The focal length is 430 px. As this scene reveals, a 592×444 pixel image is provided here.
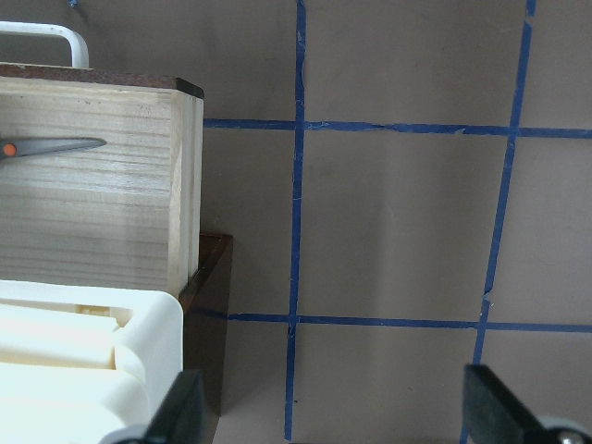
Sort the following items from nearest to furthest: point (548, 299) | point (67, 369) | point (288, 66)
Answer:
point (67, 369) → point (288, 66) → point (548, 299)

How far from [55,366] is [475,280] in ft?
1.478

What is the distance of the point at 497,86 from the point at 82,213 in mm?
440

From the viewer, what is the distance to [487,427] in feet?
0.411

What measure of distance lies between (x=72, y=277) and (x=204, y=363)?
0.150 metres

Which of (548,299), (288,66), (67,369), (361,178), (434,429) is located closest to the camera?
(67,369)

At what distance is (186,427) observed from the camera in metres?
0.125

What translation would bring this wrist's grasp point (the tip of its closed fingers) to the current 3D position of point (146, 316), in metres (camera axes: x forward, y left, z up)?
(0.114, 0.110, -0.003)

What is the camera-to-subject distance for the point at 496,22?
44.7cm

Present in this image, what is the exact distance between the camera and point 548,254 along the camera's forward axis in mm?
512

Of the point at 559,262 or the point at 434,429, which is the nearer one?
the point at 559,262

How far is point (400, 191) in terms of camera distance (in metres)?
0.497

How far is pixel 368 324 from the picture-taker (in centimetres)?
54.3

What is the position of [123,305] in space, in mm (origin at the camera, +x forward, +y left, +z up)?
(285, 119, -58)

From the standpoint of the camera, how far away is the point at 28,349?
0.838ft

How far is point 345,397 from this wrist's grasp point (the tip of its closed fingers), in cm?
45.1

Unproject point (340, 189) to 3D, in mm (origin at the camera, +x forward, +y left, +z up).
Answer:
(498, -46, 35)

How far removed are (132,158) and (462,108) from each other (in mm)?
347

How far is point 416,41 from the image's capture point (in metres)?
0.454

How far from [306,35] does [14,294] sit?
14.15 inches

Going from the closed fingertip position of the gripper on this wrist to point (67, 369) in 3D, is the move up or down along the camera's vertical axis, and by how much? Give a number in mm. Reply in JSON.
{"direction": "down", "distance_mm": 26}

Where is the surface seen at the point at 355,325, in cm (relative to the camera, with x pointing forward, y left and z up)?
(54.3, -6.9, -13.5)

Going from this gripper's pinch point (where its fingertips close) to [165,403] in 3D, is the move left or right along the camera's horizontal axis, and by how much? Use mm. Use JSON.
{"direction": "left", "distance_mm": 50}

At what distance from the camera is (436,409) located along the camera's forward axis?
0.573m

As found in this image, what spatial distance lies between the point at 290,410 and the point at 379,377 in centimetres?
12.9

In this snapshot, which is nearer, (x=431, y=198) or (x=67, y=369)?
(x=67, y=369)

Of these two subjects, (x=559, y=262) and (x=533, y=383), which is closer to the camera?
(x=559, y=262)
